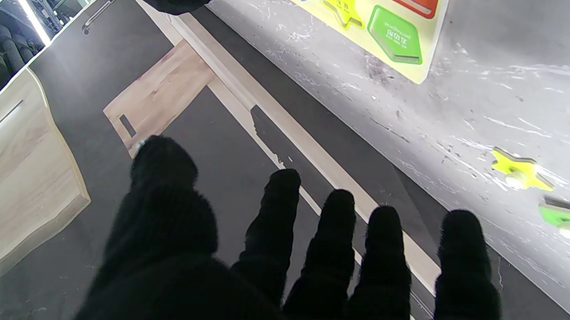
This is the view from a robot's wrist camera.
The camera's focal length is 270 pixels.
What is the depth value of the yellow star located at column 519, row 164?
It's roughly 18.5 centimetres from the lens.
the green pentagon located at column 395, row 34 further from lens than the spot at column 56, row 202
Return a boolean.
False
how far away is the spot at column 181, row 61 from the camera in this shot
Looks like 65.5 centimetres.
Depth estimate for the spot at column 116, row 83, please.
It's roughly 66.5 centimetres from the lens.
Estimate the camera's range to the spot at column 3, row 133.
About 69.7 centimetres.
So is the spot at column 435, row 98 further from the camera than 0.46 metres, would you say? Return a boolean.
False
